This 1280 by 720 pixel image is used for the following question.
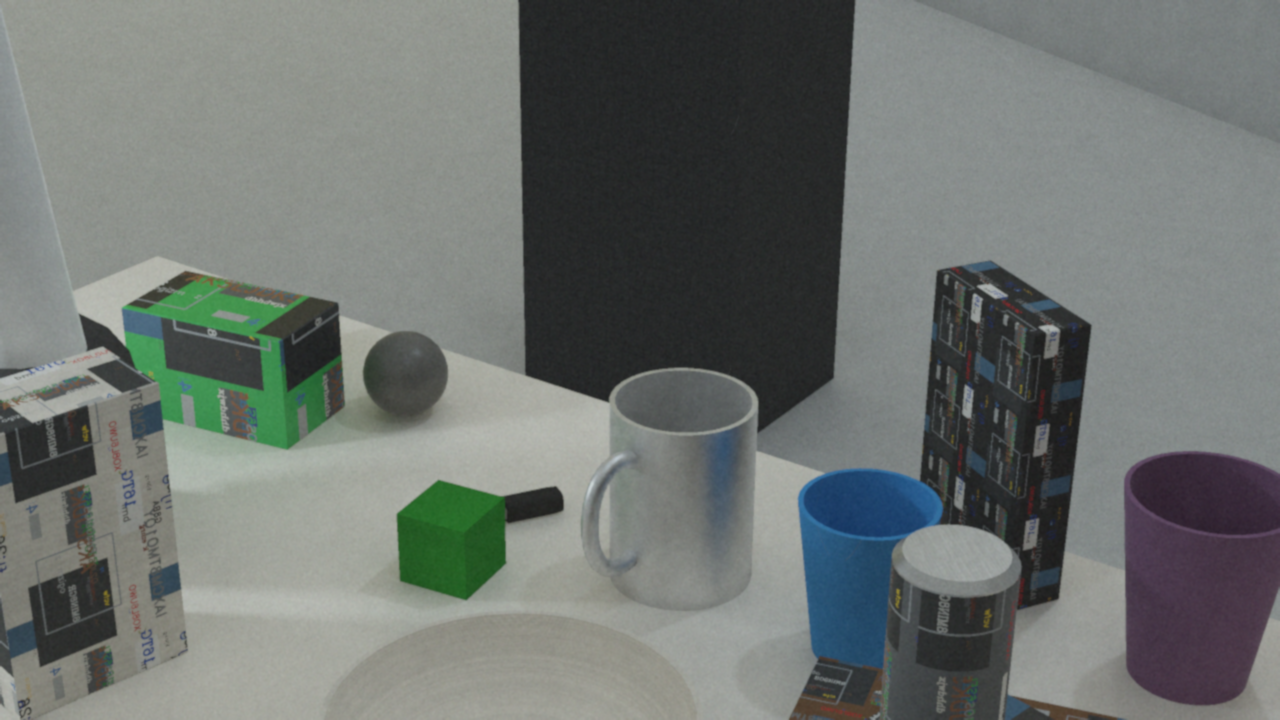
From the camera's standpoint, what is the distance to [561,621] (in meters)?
1.00

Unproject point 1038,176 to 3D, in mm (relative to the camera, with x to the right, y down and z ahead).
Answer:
(817, -376, 3999)

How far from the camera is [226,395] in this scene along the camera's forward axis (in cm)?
126.2

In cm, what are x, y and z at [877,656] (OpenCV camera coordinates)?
(12.6, 15.7, 103.1)

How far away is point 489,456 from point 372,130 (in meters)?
3.06

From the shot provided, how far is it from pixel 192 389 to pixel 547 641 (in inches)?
15.16

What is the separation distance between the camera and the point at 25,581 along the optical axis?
3.170 feet

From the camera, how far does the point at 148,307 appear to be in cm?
127.0

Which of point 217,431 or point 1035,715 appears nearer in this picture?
point 1035,715

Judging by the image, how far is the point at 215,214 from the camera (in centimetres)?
377.0

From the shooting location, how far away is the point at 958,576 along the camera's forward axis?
0.79 metres

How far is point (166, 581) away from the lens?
1.03m

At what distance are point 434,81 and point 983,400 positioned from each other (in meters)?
3.59

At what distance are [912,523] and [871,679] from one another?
0.10m

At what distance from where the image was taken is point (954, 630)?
791mm

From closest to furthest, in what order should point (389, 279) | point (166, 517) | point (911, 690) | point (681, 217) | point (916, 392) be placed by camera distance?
point (911, 690) < point (166, 517) < point (681, 217) < point (916, 392) < point (389, 279)

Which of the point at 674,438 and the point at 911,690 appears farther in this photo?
the point at 674,438
